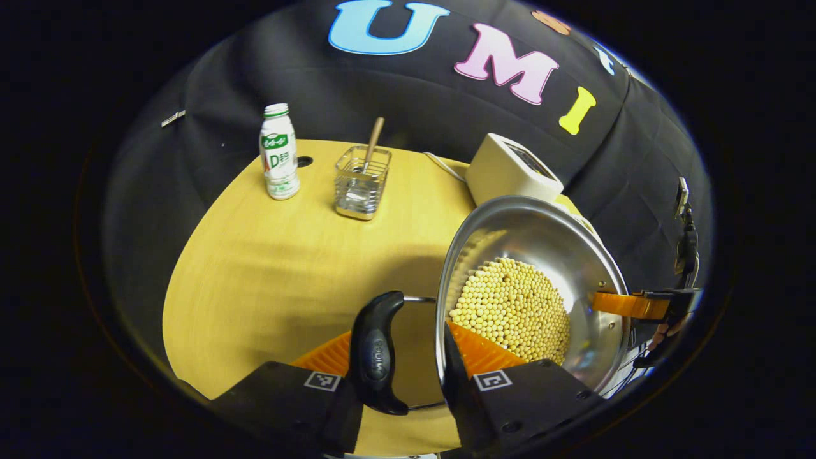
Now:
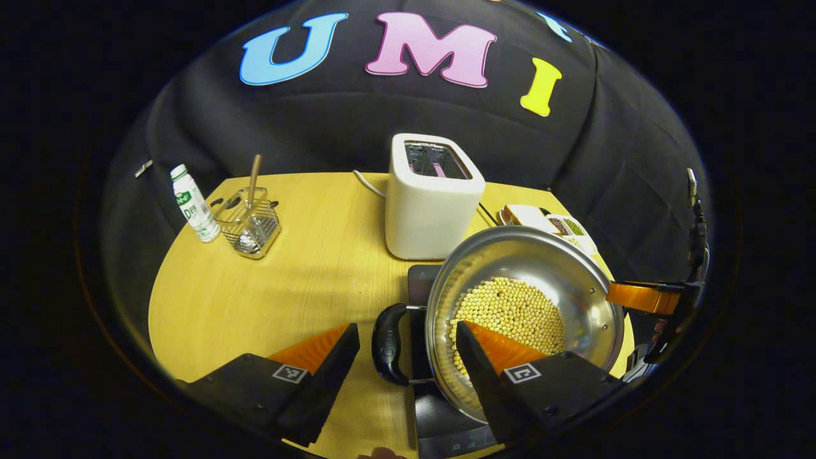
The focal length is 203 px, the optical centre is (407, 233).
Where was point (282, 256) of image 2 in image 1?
[390, 221]
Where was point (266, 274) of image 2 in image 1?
[377, 237]
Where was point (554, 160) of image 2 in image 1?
[570, 172]
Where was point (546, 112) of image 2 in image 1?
[575, 131]
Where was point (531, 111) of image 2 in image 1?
[565, 129]
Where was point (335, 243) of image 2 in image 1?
[440, 213]
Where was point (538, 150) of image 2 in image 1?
[561, 161]
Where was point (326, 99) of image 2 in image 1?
[414, 84]
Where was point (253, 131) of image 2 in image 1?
[325, 94]
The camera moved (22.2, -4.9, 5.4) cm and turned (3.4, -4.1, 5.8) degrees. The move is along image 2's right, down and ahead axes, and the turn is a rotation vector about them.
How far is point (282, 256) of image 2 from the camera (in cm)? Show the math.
Same point in image 1: (390, 221)
Lens distortion: too large to triangulate
Depth by eye ≈ 31.2 cm
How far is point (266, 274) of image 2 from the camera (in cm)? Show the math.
Same point in image 1: (377, 237)
Lens distortion: too large to triangulate
Depth by eye ≈ 28.0 cm
